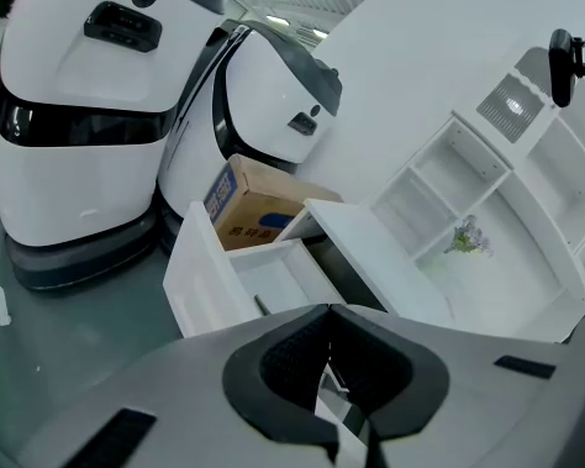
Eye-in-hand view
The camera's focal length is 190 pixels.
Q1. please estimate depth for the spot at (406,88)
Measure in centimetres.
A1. 71.4 centimetres

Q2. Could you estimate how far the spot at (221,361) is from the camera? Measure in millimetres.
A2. 59 millimetres

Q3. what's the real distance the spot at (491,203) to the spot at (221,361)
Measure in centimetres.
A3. 104.0 centimetres

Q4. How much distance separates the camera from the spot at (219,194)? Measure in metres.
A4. 0.526 metres

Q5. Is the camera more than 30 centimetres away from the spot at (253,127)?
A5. yep

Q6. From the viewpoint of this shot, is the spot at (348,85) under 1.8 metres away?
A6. yep

